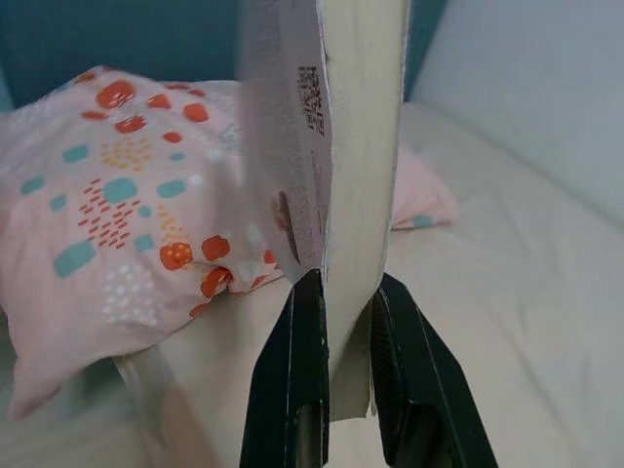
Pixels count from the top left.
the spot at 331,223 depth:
8 cm
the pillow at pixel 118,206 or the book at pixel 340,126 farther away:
The pillow
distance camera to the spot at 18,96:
56 cm
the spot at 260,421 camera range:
6 cm
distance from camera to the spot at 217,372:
41 cm
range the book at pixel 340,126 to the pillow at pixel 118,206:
37 cm
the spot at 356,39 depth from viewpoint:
7 cm
